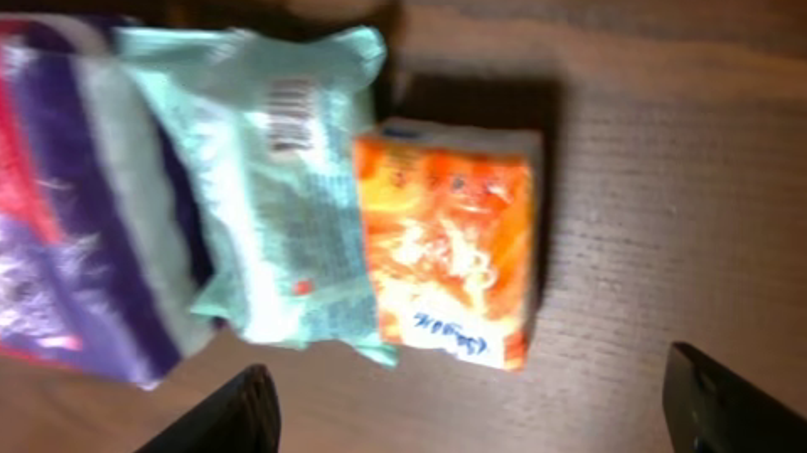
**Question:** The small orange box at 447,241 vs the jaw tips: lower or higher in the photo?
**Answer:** Higher.

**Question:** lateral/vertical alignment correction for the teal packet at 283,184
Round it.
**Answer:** Left: 0.05m, then up: 0.01m.

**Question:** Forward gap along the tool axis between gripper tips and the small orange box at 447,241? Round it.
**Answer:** 0.06m.

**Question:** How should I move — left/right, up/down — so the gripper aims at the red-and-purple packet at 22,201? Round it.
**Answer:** Left: 0.13m, then up: 0.00m.

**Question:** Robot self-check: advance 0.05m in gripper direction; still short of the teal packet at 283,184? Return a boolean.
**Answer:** True

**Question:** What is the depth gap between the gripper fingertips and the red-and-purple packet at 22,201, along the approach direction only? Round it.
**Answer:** 0.08m.

